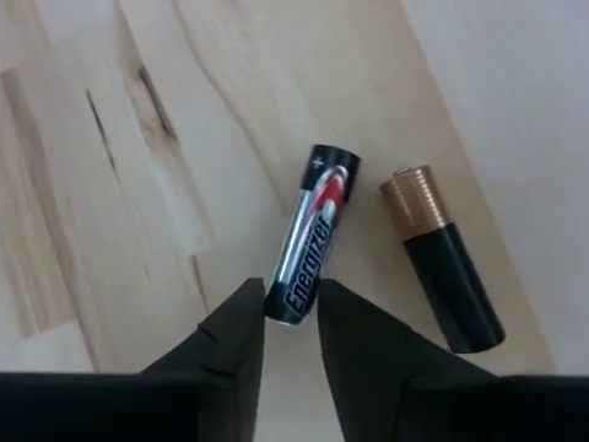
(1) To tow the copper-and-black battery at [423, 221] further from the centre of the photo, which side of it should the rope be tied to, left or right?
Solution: right
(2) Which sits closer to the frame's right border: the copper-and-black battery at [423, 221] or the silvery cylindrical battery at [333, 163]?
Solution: the copper-and-black battery
